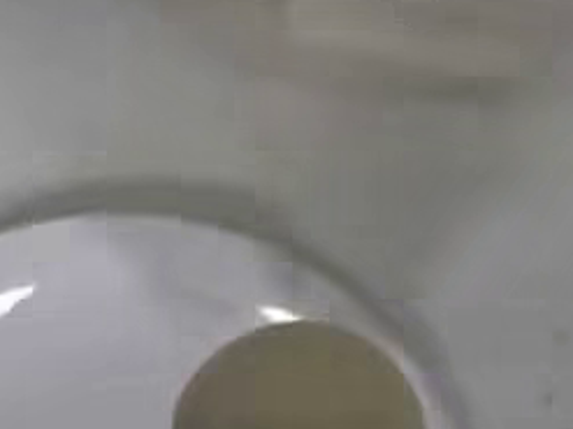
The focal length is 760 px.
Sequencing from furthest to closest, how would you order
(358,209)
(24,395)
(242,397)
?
(358,209) → (24,395) → (242,397)

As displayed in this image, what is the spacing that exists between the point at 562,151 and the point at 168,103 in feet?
0.659

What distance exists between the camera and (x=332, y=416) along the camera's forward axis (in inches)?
8.51

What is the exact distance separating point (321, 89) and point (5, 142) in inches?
6.07

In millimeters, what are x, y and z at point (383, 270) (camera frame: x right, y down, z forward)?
(47, 28, 371)

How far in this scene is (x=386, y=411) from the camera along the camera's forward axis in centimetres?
21.8

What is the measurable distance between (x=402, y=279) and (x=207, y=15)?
0.530 feet

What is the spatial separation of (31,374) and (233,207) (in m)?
0.121

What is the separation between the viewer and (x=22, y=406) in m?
0.329

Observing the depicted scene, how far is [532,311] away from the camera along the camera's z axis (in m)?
0.377

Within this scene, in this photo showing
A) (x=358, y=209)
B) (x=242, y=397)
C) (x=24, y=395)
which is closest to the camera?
(x=242, y=397)

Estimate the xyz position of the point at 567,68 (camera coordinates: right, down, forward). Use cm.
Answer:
(14.5, -7.5, 40.6)

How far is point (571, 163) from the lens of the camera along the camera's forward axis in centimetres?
39.5

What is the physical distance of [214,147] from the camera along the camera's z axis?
1.217 feet

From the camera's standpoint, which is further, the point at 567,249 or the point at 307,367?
the point at 567,249

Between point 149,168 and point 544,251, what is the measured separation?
0.655 feet

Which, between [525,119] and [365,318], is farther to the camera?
[525,119]

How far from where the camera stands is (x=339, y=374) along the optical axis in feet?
0.732

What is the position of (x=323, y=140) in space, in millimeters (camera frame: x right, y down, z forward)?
(18, -36, 379)

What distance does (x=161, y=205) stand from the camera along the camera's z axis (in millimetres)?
362

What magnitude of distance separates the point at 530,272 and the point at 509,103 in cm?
8.7

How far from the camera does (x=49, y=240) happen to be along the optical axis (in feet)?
1.083

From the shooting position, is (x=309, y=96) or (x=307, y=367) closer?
(x=307, y=367)
